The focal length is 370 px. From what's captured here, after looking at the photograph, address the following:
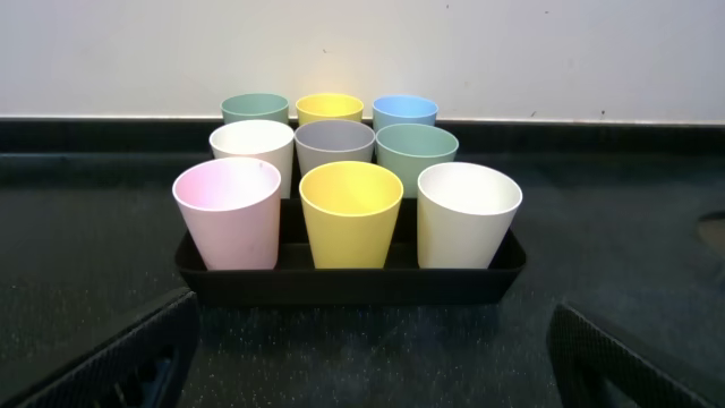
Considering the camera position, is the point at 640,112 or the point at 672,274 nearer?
the point at 672,274

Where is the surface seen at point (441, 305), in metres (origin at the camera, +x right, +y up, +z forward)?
(0.072, -0.083, 0.303)

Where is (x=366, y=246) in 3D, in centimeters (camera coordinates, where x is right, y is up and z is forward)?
(0.9, -3.1, 27.2)

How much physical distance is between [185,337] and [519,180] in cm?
48.1

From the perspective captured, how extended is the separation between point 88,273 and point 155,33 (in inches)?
12.83

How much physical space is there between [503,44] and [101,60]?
1.803 ft

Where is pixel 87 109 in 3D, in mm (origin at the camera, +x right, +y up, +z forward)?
(-382, 137, 521)

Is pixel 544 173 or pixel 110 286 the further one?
pixel 544 173

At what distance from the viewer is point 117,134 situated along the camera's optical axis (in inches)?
20.50

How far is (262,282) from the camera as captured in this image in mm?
278

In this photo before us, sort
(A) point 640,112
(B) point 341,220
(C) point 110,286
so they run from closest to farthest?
1. (B) point 341,220
2. (C) point 110,286
3. (A) point 640,112

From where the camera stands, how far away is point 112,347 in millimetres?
68

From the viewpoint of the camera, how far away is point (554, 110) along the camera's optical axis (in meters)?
0.561

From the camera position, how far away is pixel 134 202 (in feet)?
1.390

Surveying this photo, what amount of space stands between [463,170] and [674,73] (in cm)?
47.7

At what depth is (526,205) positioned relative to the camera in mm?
438

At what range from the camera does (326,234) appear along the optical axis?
26.7cm

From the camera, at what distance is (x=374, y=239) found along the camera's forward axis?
0.885ft

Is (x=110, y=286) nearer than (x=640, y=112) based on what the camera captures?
Yes

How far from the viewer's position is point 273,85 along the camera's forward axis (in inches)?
20.40

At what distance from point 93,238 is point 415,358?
0.330 meters

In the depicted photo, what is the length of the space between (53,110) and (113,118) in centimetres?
8.9

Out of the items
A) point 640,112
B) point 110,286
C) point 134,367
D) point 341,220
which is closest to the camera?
point 134,367
